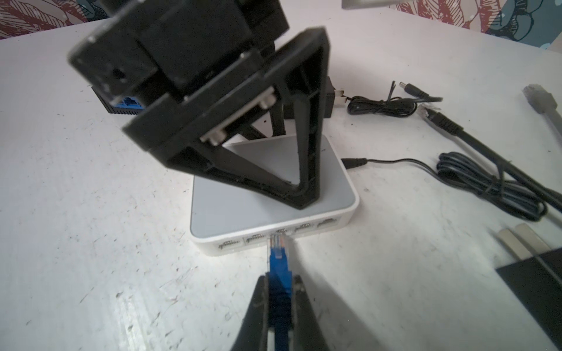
Input: Identify the one closer to the camera: the switch at 253,212 or the surface at 292,328.
(A) the switch at 253,212 (B) the surface at 292,328
Output: B
Input: Which one is more in the foreground, the blue plug at 278,258 or the surface at 387,100?
(A) the surface at 387,100 (B) the blue plug at 278,258
Output: B
Input: the surface at 258,207 or the surface at 161,70 nearer to camera
(A) the surface at 161,70 (B) the surface at 258,207
Output: A
Input: From the camera, how far is the surface at 151,320?
(A) 219 millimeters (B) 104 millimeters (C) 461 millimeters
Output: B
Input: Check whether the distance from the camera to the surface at 424,195 is below 300 millimeters.
(A) No (B) Yes
Output: B
Input: How far apart, point to point, are the switch at 253,212 and the blue plug at 278,258?
(A) 92 millimeters (B) 28 millimeters (C) 50 millimeters
Output: B
Input: Distance of the surface at 424,199 from the lens?
(A) 413 millimeters (B) 696 millimeters (C) 145 millimeters (D) 245 millimeters
Output: C
